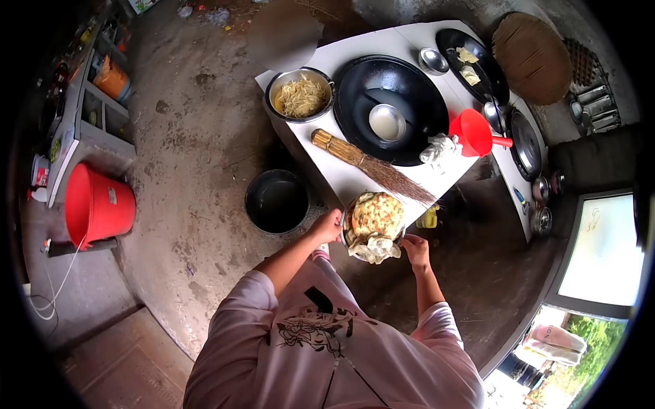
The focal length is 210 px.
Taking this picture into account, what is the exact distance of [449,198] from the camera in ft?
4.523

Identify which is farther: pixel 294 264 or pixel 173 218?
pixel 173 218

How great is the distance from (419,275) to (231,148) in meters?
1.289

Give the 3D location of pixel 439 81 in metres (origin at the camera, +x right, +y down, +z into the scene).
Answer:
(0.436, -0.479, 0.661)

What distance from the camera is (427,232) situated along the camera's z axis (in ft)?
4.721

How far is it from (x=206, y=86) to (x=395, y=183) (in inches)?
60.01

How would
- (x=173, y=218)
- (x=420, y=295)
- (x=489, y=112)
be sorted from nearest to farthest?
(x=420, y=295)
(x=489, y=112)
(x=173, y=218)

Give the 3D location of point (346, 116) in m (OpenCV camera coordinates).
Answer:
(0.047, -0.255, 0.606)

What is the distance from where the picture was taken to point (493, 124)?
65.0 cm

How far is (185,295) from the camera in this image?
112.0 cm

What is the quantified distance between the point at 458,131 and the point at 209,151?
1.409m

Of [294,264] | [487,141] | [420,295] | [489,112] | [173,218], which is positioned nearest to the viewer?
[294,264]

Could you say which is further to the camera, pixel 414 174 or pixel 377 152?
pixel 377 152

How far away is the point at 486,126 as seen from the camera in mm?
586

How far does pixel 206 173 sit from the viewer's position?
3.965 ft

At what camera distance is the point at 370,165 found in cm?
56.2

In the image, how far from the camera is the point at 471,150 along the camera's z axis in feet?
1.894

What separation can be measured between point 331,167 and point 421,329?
1.582 feet

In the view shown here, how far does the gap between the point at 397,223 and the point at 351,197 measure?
0.155 metres

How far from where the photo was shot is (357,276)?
1.293m

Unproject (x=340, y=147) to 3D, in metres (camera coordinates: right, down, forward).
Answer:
(0.023, -0.140, 0.554)

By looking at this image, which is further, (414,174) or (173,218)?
(173,218)

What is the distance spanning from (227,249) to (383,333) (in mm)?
1192
